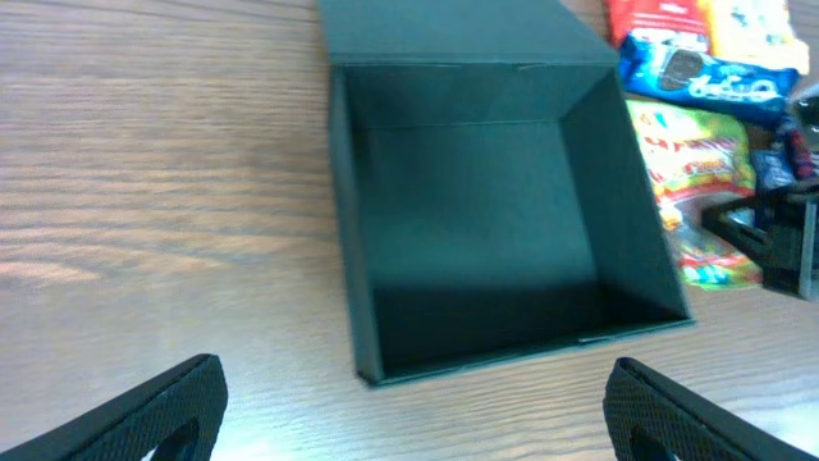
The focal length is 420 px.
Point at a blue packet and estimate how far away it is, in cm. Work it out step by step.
Pixel: (672, 74)
Edge pixels: (700, 108), (711, 57)
Apparent size = sqrt((711 - 700)^2 + (108 - 57)^2) = 52 px
Real size: about 4.5 cm
Distance from the camera = focal length * real size / apparent size = 420 * 4.5 / 52 = 36.3 cm
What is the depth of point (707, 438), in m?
0.06
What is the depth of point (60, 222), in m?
0.26
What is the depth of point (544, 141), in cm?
34.5
